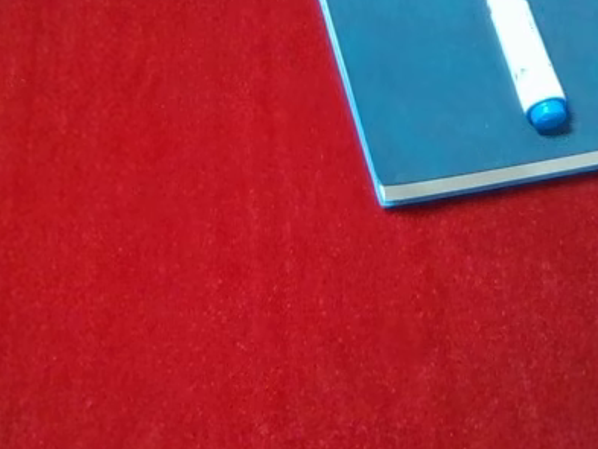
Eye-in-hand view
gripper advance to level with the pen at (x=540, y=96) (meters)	0.259
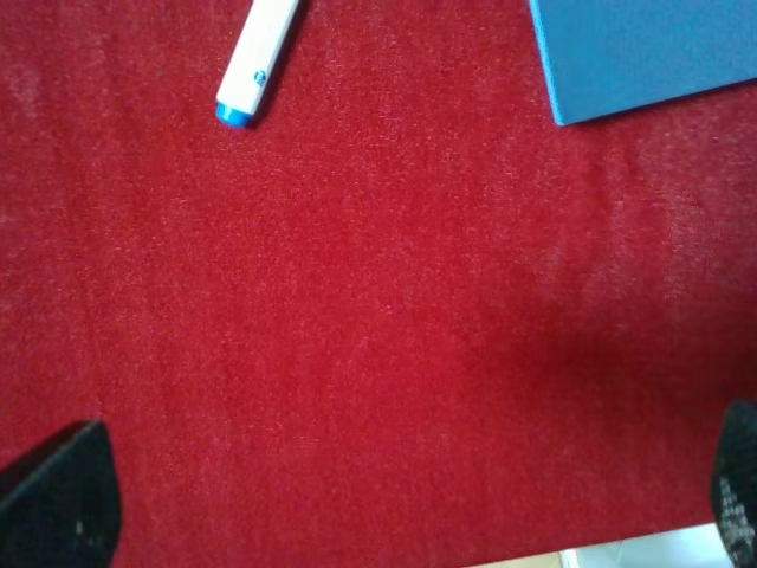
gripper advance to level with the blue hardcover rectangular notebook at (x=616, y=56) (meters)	0.204
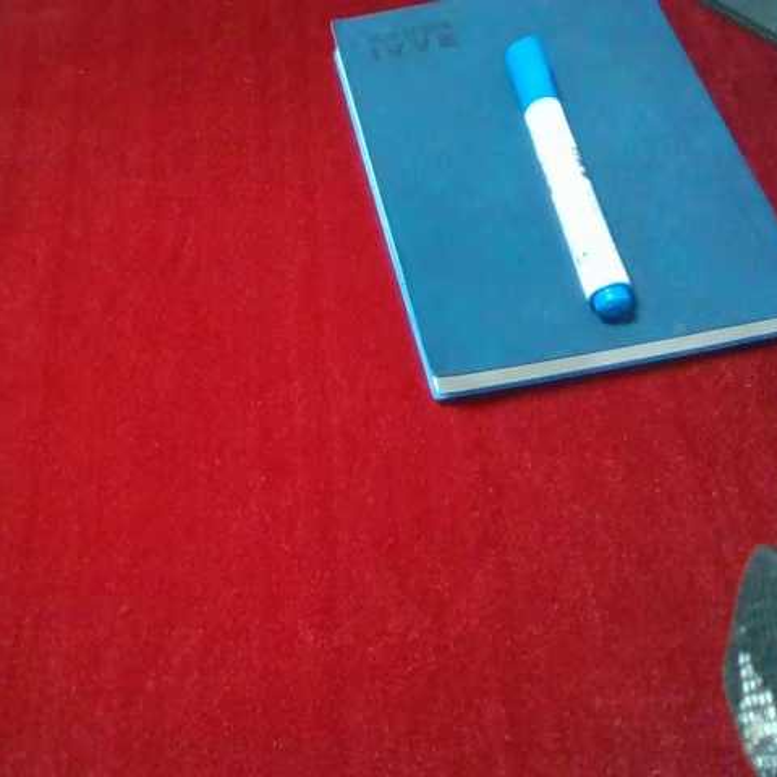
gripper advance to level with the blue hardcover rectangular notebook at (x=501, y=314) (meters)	0.267
